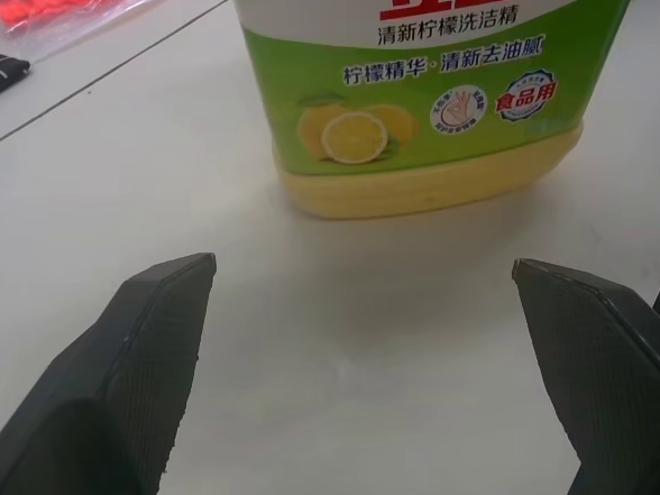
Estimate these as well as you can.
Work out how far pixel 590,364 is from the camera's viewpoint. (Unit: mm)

roughly 71 mm

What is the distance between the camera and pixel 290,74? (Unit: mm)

roughly 146 mm

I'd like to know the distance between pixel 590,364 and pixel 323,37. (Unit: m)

roughly 0.114 m

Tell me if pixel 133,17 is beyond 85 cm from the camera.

no

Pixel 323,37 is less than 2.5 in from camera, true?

no

